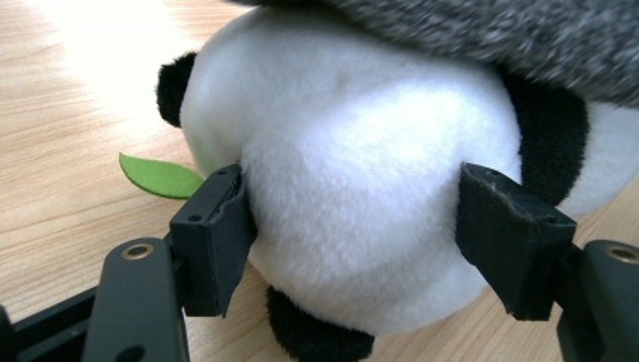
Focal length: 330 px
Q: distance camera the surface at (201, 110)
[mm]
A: Roughly 98 millimetres from the viewpoint.
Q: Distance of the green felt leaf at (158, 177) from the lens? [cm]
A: Maybe 17.0 centimetres.
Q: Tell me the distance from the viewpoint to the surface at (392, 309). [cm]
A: I'd say 8.6 centimetres.
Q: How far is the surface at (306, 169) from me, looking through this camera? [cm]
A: It's about 7.6 centimetres away.
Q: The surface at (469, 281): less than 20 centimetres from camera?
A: yes
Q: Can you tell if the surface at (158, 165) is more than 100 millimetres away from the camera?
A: yes
